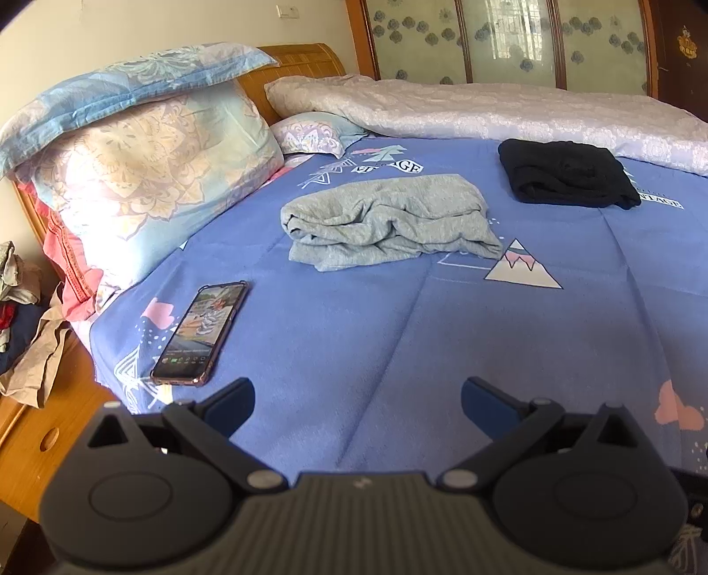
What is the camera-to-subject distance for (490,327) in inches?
11.57

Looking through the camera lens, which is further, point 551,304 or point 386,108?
point 386,108

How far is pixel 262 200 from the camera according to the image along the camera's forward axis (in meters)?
0.664

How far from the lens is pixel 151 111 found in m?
0.488

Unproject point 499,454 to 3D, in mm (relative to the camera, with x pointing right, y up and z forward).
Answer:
(32, -33, 66)

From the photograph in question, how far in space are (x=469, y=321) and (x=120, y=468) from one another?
0.299m

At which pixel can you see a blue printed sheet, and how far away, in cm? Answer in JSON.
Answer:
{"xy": [398, 336], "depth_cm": 30.4}

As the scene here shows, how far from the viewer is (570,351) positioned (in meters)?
0.251

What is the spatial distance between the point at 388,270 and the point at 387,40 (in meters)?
2.384

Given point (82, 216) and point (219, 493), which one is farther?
point (82, 216)

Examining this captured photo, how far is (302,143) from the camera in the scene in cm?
87.2

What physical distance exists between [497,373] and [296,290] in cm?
24.0

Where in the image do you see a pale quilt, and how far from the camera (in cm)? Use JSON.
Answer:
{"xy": [487, 110], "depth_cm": 84.8}

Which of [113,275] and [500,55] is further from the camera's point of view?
[500,55]

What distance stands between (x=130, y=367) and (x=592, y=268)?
57.5cm

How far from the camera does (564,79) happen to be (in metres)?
1.453

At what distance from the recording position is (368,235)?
37.5cm

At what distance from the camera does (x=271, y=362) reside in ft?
0.993

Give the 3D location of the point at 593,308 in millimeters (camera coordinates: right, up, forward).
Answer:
(239, 0, 281)
